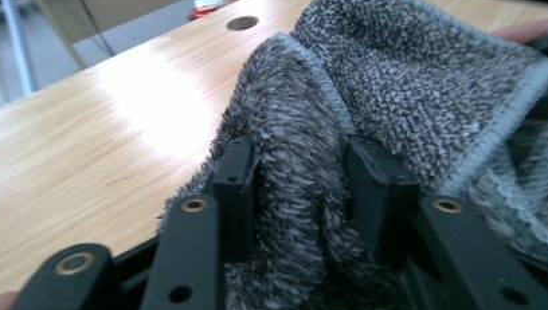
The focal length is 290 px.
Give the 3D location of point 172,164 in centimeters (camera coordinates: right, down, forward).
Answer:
(-9.2, 0.8, 26.3)

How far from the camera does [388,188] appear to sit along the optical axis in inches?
2.87

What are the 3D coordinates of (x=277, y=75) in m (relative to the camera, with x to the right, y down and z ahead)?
(0.001, -0.032, 0.117)

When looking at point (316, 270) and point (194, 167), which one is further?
point (194, 167)

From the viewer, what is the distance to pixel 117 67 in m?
0.40

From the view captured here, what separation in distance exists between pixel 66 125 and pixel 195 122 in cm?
15.4

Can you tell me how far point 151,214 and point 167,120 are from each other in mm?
115

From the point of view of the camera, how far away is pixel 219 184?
7.7 cm

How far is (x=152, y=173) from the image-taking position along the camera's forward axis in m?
0.26

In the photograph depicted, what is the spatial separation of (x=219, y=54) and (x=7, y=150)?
10.29 inches

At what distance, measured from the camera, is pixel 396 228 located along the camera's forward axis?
0.08m

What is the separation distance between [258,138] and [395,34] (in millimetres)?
71

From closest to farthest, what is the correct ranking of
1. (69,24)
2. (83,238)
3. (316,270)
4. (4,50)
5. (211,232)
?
(211,232) < (316,270) < (83,238) < (69,24) < (4,50)

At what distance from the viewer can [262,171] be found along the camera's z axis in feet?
0.31

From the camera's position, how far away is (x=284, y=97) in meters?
0.11

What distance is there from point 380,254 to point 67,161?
310 mm

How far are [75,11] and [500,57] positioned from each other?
62.54 inches

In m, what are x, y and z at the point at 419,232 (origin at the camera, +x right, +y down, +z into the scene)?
(0.035, 0.019, 0.070)

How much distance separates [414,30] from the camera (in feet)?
0.37

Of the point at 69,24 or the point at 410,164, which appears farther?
the point at 69,24

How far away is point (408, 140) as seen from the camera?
0.09 metres

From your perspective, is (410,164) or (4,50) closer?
(410,164)

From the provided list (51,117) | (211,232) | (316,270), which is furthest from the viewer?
(51,117)
